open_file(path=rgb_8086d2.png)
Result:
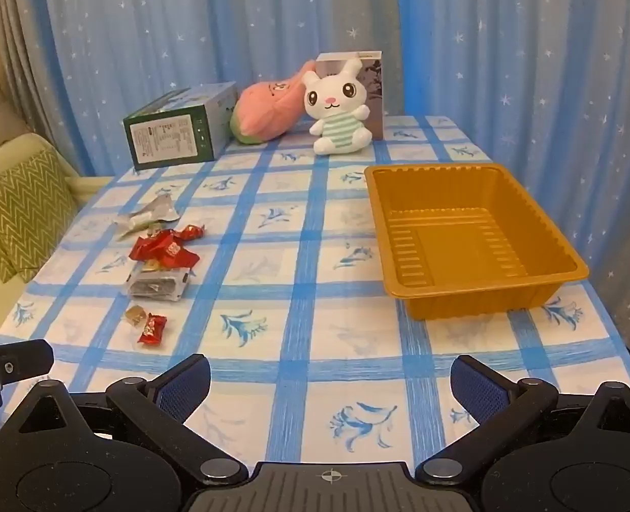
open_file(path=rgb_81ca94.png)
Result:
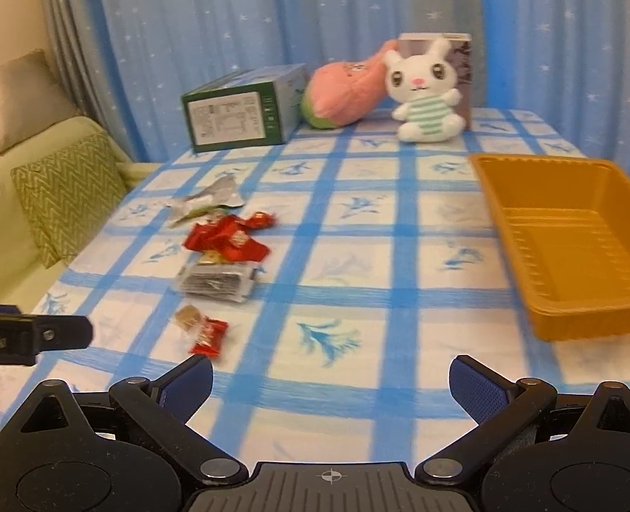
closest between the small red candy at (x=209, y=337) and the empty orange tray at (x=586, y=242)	The small red candy
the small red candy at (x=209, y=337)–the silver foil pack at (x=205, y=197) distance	266 millimeters
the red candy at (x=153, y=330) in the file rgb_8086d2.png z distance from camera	380 millimeters
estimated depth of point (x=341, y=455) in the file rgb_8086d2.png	272 millimeters
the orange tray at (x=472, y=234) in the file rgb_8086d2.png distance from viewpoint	489 millimeters
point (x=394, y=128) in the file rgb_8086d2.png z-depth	837 millimeters
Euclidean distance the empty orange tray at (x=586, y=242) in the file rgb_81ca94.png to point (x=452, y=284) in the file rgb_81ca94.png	188 millimeters
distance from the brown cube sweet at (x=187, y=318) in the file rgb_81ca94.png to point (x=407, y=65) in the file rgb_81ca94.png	527 millimeters
